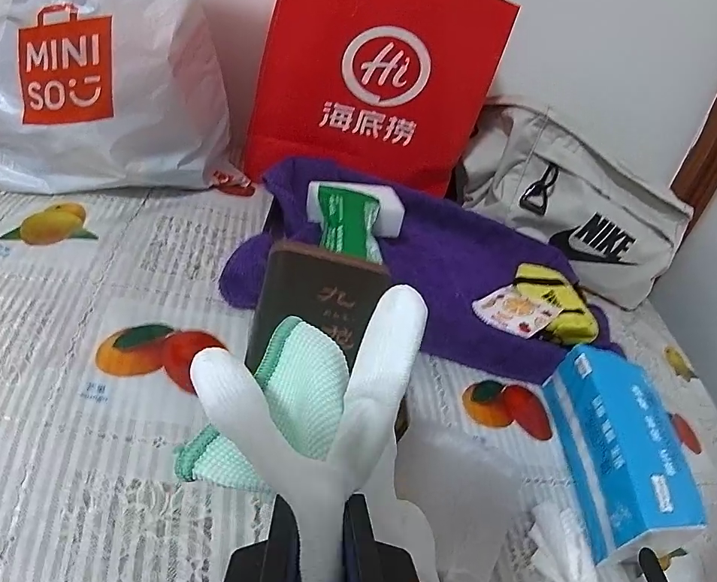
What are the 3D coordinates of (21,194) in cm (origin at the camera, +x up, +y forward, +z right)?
(11.1, 35.1, -31.3)

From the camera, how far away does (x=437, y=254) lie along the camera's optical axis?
46.4 cm

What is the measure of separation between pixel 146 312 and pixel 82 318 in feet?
0.147

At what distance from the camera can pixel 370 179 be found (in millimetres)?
479

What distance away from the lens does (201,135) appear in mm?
390

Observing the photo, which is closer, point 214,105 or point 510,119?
point 214,105

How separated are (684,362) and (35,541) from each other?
29.02 inches

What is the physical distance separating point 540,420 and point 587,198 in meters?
0.296

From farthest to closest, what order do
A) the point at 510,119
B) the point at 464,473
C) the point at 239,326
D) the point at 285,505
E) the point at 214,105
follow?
the point at 510,119
the point at 214,105
the point at 239,326
the point at 464,473
the point at 285,505

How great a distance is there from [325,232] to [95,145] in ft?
0.682

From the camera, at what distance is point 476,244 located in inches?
19.93

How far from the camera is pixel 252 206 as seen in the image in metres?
0.434

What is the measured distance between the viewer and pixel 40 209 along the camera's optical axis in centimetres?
33.9

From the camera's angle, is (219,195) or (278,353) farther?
(219,195)

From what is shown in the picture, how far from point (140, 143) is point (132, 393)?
224 mm

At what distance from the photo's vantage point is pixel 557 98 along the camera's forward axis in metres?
0.587

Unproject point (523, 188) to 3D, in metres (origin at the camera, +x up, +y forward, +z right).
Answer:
(0.125, 0.505, 0.190)

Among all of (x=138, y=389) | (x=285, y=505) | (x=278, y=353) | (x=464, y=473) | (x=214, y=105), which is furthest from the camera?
(x=214, y=105)

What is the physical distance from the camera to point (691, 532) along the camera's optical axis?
226 mm

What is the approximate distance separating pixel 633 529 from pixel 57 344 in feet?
1.236

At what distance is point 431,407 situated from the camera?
0.301 meters

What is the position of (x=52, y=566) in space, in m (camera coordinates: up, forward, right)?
(-0.116, 0.144, -0.136)

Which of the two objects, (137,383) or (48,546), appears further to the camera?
(137,383)
